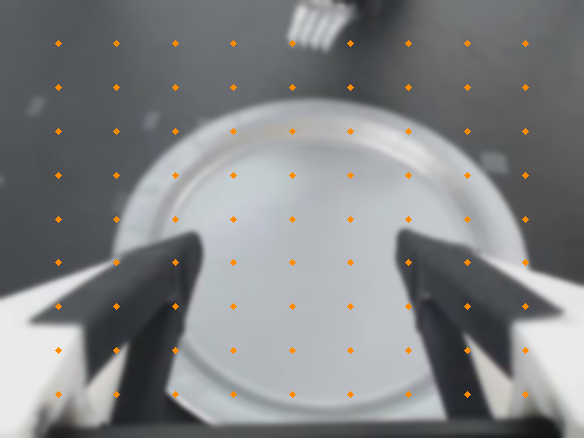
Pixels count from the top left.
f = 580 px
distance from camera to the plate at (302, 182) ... 41.6 cm
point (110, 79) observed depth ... 47.7 cm
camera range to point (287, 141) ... 44.0 cm
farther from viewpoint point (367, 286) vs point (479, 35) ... point (479, 35)
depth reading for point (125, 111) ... 45.6 cm
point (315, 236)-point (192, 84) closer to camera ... point (315, 236)
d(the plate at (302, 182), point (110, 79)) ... 19.1 cm
